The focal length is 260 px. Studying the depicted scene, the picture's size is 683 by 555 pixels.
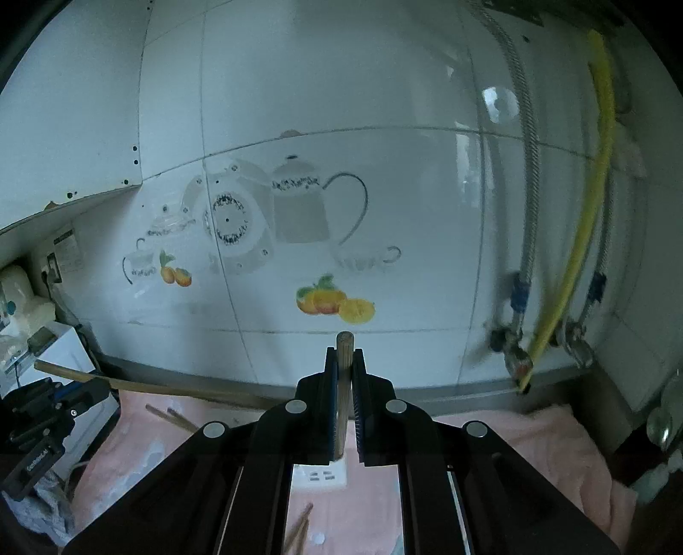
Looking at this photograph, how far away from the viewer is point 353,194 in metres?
0.275

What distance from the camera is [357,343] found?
1.172 feet

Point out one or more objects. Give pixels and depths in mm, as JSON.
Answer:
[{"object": "white slotted holder", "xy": [320, 475], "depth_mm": 301}, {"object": "paler stick", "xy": [343, 341], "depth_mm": 114}]

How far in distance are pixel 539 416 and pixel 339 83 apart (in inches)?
22.70

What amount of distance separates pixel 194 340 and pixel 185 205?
228 mm

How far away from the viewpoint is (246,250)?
316 mm

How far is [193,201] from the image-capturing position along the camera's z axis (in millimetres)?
293

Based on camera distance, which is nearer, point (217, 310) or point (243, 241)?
point (243, 241)

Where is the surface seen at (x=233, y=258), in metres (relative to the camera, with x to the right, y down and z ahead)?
(-0.141, -0.042, 0.323)

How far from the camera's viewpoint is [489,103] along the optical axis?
20.5 cm

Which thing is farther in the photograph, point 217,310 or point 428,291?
point 217,310

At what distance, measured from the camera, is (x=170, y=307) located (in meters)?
0.373

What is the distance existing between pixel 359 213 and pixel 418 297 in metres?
0.127

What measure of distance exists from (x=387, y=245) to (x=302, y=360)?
0.691ft

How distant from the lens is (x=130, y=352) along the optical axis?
453mm

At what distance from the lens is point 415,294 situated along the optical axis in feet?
1.039

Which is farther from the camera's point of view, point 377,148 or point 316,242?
point 316,242

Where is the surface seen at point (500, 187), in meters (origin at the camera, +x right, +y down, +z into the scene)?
(0.185, -0.119, 0.246)
